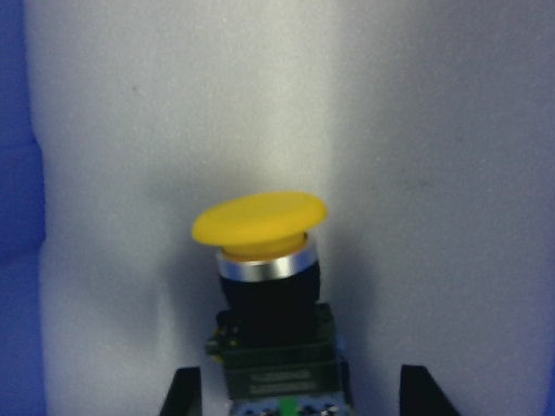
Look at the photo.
* **the yellow button located at [261, 277] distance from viewpoint:** 135mm.
* **the surface at [522, 86] distance from viewpoint:** 154mm.
* **the surface at [267, 259] distance from viewpoint:** 133mm.
* **the surface at [49, 142] distance from viewpoint:** 160mm.
* **the surface at [226, 317] distance from viewpoint:** 151mm.
* **the surface at [169, 39] distance from viewpoint:** 154mm.
* **the surface at [327, 258] depth from viewpoint:** 166mm.
